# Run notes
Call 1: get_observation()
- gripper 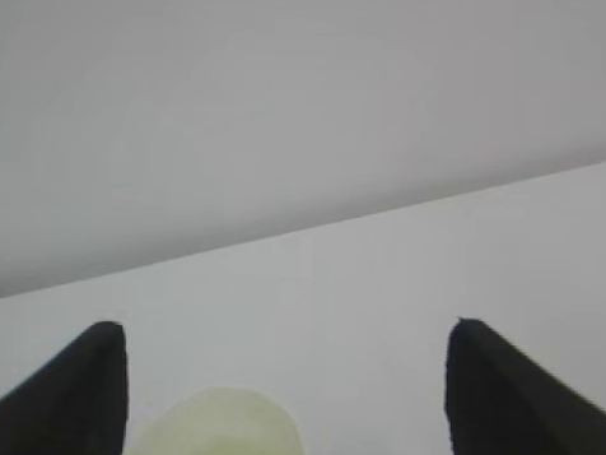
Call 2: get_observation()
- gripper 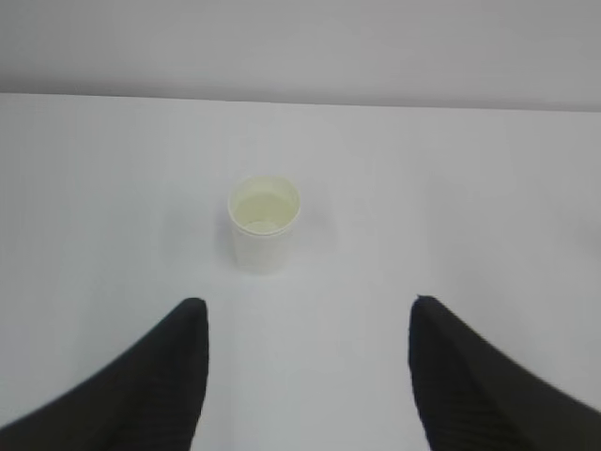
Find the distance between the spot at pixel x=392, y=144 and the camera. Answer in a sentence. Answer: I'd estimate 626 mm.
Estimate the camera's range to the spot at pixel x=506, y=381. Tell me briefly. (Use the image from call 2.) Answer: Looks like 79 mm.
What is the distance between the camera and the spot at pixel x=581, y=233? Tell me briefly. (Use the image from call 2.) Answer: About 547 mm from the camera.
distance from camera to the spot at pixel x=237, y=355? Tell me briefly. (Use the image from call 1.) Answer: 379 mm, roughly.
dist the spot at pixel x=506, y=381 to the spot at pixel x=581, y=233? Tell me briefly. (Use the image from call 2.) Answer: Around 553 mm.
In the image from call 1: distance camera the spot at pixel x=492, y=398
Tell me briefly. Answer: Around 99 mm.
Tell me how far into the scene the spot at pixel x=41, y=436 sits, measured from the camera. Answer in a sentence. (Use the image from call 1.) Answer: I'd estimate 82 mm.
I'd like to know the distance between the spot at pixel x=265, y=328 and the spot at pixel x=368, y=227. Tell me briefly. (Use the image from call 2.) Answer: ~170 mm
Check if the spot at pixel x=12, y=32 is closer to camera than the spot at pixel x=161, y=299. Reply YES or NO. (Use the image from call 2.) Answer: NO.
